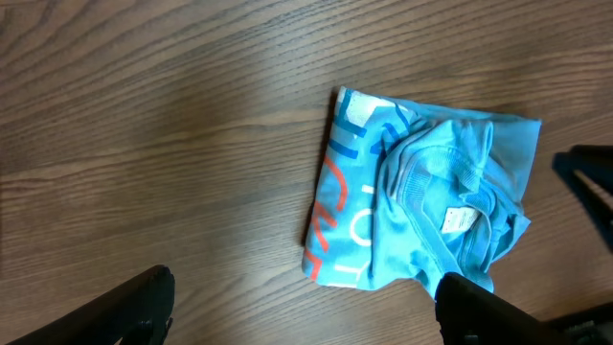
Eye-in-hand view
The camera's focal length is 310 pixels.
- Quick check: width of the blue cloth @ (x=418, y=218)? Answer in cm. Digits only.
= 22.2
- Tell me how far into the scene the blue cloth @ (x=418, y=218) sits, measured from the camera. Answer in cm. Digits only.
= 29.9
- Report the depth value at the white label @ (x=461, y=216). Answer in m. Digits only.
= 0.317
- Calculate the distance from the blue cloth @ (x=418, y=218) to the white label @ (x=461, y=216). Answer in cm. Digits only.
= 5.3
